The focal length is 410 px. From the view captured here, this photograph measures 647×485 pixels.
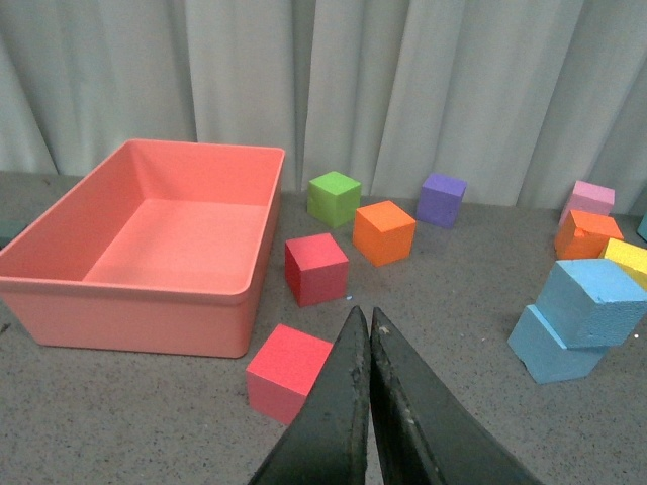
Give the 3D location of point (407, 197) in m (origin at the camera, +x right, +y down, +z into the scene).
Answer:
(0.156, -0.094, 0.742)

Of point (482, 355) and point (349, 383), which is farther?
point (482, 355)

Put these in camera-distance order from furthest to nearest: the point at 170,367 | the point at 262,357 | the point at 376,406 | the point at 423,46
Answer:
the point at 423,46
the point at 170,367
the point at 262,357
the point at 376,406

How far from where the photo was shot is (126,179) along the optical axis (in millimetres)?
619

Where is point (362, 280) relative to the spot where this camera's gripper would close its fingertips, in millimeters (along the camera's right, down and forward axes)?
(44, 21, 439)

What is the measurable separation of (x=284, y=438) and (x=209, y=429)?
0.343 m

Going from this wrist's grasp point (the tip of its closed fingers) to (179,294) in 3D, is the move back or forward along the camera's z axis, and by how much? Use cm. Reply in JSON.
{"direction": "forward", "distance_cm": 25.7}

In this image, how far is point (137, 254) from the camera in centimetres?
56.3

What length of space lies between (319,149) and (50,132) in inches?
19.35

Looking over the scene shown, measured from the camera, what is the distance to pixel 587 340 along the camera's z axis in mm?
377

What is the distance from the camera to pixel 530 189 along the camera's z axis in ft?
2.433

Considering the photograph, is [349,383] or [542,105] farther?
[542,105]

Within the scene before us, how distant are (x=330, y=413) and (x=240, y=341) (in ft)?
1.173

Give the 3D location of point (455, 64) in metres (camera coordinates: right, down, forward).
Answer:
(0.207, -0.288, 0.627)

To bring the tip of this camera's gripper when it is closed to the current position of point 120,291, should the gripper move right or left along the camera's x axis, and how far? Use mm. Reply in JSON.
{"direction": "left", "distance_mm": 191}

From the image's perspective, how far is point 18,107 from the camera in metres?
0.677

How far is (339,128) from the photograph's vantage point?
680 millimetres

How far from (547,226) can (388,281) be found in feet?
1.133

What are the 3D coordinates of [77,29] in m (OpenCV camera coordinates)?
(-0.385, -0.343, 0.627)

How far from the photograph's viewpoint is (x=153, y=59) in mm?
632

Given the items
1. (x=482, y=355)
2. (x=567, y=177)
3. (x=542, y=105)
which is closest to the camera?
(x=482, y=355)

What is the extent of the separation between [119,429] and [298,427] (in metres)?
0.368

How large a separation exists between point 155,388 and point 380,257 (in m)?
0.321

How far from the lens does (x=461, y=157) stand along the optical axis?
0.702 metres

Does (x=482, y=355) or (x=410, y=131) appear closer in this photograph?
(x=482, y=355)

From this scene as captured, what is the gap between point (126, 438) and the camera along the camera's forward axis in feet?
1.151

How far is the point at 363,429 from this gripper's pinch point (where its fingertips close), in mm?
39
